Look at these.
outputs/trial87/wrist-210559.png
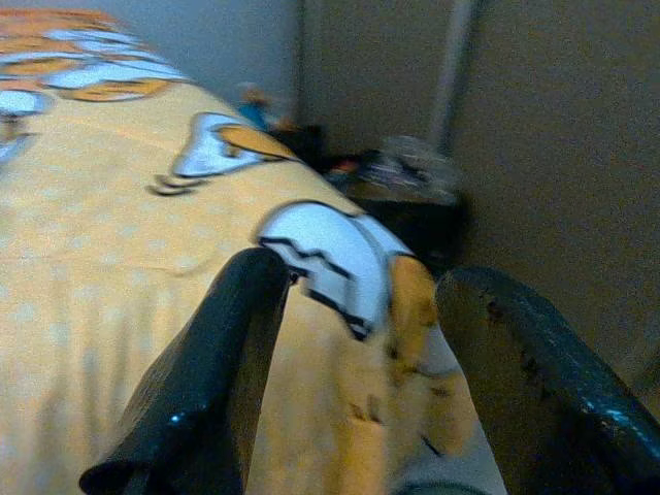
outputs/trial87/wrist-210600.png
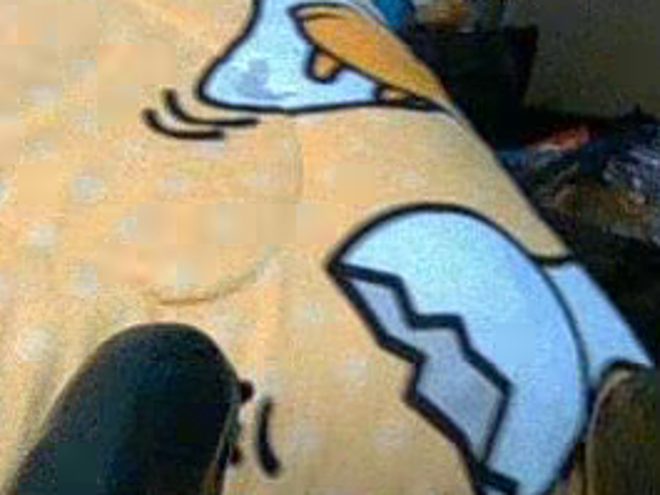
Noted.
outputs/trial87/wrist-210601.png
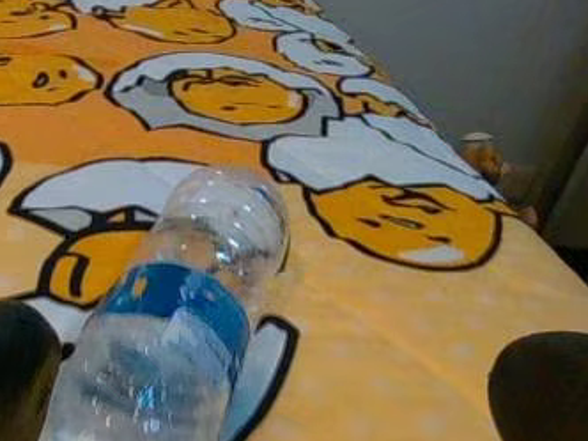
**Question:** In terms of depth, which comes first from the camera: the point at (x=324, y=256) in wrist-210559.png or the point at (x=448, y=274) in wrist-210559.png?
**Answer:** The point at (x=448, y=274) in wrist-210559.png

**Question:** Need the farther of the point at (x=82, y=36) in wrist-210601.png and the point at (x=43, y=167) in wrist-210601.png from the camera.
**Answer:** The point at (x=82, y=36) in wrist-210601.png

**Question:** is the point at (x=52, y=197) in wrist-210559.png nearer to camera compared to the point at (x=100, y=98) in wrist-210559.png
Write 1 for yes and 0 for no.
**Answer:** 1

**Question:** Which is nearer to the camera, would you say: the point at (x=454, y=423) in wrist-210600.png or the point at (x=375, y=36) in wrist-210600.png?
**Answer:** The point at (x=454, y=423) in wrist-210600.png

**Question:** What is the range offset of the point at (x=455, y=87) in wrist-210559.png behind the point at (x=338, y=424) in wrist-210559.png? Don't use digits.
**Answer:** Seven hundred sixteen millimetres

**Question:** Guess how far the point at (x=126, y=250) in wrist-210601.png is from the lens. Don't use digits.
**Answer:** Three hundred fifty-four millimetres

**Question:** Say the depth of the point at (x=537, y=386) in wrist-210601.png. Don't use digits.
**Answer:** Ninety-five millimetres

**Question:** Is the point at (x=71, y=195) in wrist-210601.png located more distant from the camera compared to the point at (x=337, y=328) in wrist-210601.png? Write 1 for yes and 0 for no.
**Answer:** 1

